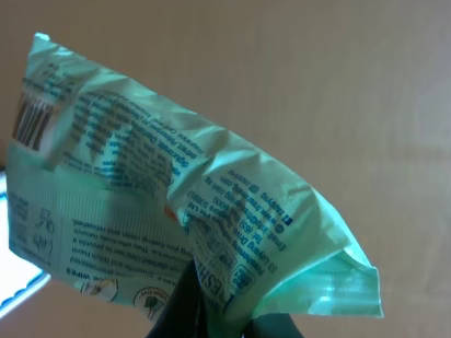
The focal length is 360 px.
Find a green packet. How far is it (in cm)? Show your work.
Position in the image: (146, 191)
Endpoints: (138, 308), (230, 133)
Size in the image = sqrt((230 - 138)^2 + (308 - 133)^2) = 198 px
True size: about 5.4 cm
Depth = focal length * true size / size in the image = 360 * 5.4 / 198 = 9.8 cm
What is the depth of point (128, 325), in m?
0.35
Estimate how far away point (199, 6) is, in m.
0.29
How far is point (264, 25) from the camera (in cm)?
29.4
